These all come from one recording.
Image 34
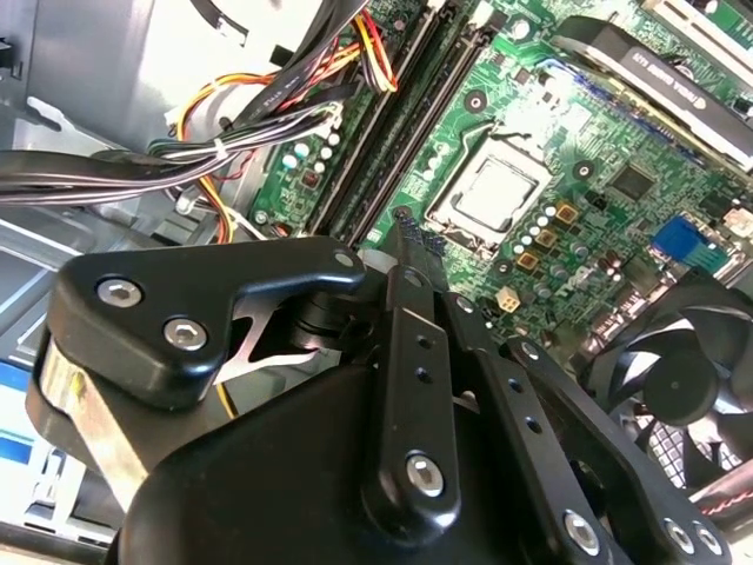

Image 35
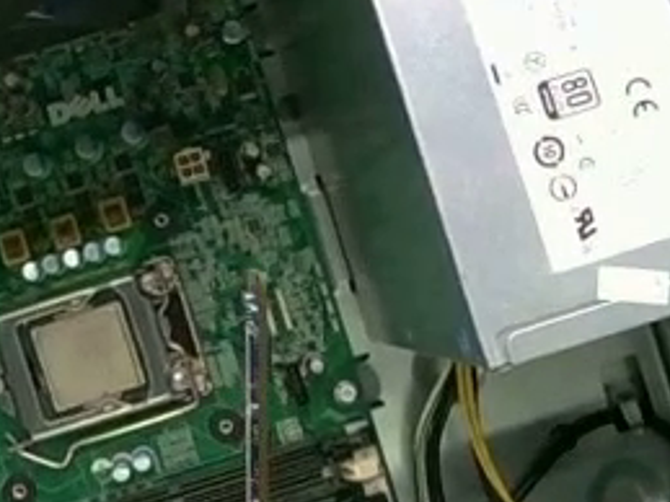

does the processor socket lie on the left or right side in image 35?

Left

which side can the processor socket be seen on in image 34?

Right

